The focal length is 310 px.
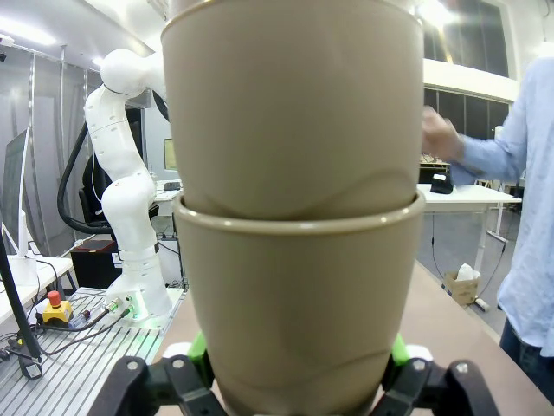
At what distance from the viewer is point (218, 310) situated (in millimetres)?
80

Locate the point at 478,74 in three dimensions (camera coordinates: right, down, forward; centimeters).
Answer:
(412.7, -297.0, 486.8)

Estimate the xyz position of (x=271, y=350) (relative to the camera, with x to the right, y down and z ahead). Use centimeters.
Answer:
(-0.1, 3.4, 7.8)

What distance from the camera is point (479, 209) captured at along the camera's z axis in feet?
5.429

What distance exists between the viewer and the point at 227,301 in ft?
0.251

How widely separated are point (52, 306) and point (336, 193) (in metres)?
0.962

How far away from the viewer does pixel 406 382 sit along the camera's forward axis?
8.5 cm

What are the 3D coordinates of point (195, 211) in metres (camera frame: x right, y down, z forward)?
(-0.020, -0.002, 0.075)

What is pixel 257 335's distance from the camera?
7.7 cm

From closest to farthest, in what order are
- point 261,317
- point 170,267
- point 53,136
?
point 261,317 → point 170,267 → point 53,136

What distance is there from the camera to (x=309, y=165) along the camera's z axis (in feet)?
0.207

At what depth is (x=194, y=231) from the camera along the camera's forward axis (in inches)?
2.94

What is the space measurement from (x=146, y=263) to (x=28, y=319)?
46.5 centimetres

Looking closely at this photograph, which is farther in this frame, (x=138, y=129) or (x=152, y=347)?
(x=138, y=129)

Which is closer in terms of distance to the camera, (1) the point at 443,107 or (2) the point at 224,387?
(2) the point at 224,387

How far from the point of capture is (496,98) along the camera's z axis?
5.054 metres

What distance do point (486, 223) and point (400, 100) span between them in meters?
2.489

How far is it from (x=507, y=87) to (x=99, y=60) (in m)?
7.599

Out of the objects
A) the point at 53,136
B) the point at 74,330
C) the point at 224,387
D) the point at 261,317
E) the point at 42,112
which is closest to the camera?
the point at 261,317

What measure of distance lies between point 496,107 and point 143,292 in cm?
733.6

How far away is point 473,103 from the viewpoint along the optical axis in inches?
208.29

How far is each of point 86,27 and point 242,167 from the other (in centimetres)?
367.3

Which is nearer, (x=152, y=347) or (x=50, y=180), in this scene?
(x=152, y=347)
